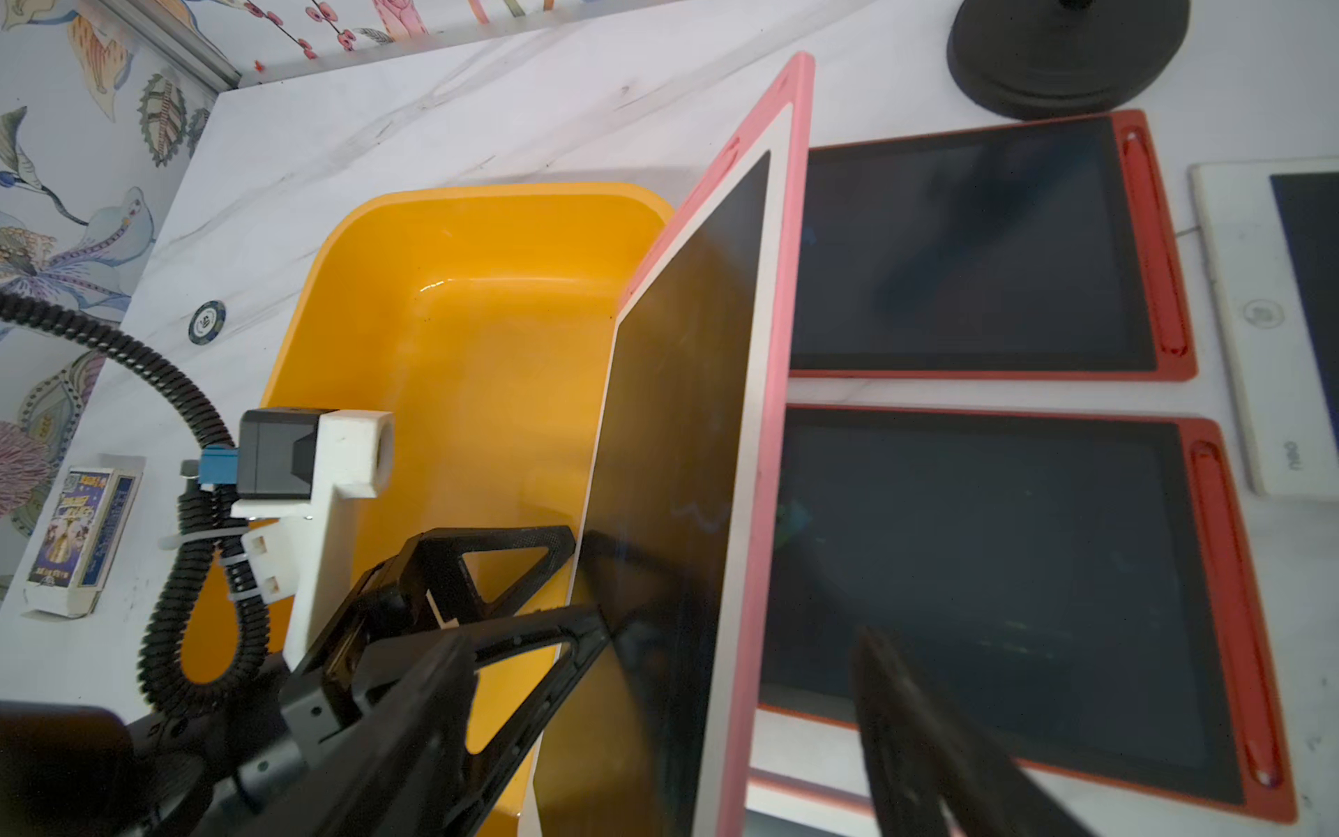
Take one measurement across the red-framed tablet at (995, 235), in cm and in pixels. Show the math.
Actual size ~ 14.4 cm
Edge pixels: (994, 377), (996, 128)
Apparent size = sqrt((996 - 994)**2 + (377 - 128)**2) = 249 px
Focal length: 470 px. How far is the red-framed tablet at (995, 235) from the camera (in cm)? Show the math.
Distance from the camera = focal length * actual size / apparent size = 470 * 14.4 / 249 = 27.2 cm
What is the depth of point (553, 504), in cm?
28.4
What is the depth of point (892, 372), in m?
0.253
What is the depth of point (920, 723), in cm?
6.4
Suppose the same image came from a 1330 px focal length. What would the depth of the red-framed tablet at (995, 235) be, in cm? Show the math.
Distance from the camera = focal length * actual size / apparent size = 1330 * 14.4 / 249 = 76.9 cm
